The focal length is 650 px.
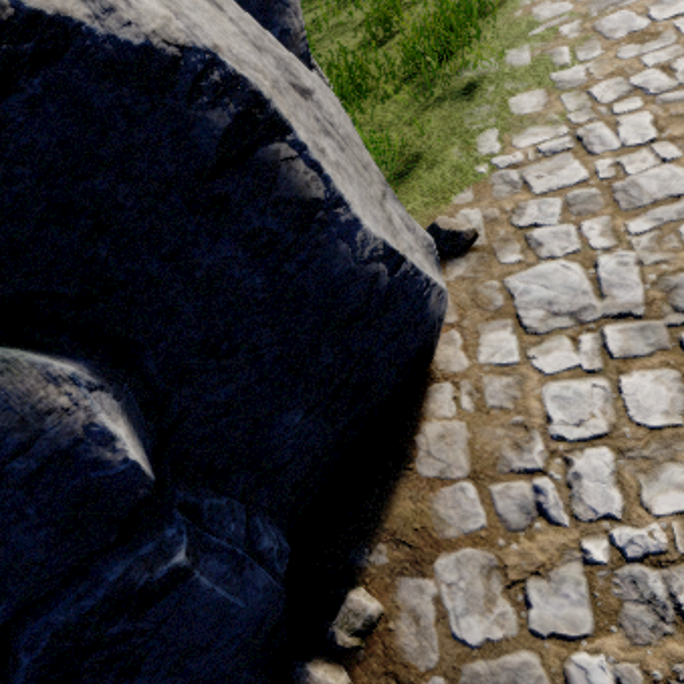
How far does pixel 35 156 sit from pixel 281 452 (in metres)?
1.63

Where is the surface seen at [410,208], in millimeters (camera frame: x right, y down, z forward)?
(430, -915, 4796)

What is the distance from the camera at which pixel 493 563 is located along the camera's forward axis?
3.17 metres

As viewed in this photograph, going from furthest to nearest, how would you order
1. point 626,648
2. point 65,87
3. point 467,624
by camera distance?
point 467,624
point 626,648
point 65,87

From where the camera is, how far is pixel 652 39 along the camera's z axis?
5.47 metres

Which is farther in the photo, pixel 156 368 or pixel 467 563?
pixel 467 563

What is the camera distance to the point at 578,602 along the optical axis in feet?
9.84

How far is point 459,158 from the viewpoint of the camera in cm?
510

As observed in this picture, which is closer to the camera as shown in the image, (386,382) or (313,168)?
(313,168)

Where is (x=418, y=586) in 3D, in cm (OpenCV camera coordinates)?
(35, 120, 319)

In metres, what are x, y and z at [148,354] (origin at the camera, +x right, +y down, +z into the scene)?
(-0.68, 0.05, 2.15)

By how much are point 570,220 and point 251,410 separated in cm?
268

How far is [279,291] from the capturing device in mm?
2421

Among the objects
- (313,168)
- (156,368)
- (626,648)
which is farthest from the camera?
(626,648)

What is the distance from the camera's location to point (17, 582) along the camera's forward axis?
179cm

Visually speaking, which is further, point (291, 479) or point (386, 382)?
point (386, 382)

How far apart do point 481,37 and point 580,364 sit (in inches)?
160

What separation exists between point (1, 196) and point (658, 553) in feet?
9.73

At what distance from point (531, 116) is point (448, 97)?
2.73ft

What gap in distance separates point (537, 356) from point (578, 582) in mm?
1230

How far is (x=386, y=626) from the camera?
3.12 metres

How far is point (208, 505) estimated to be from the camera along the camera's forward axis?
2.51 m

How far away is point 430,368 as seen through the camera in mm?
3875
